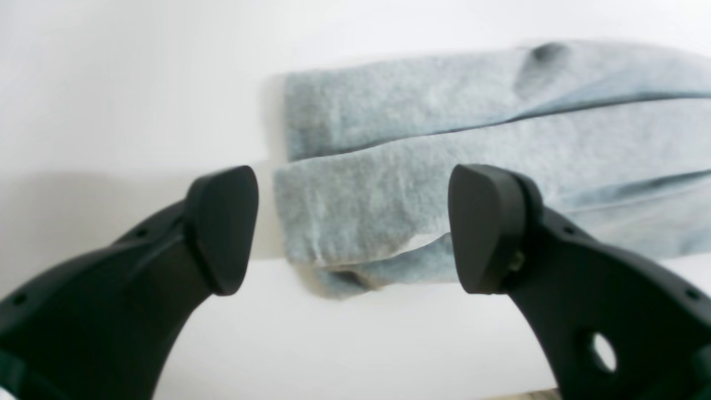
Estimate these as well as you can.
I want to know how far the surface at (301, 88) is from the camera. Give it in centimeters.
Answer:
17.4 centimeters
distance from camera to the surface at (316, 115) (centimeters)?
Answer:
17.4 centimeters
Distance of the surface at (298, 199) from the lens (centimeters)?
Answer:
16.5 centimeters
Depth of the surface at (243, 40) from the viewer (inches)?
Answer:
6.9 inches
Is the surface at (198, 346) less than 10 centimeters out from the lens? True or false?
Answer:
false
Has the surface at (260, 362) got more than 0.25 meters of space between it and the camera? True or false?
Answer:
false
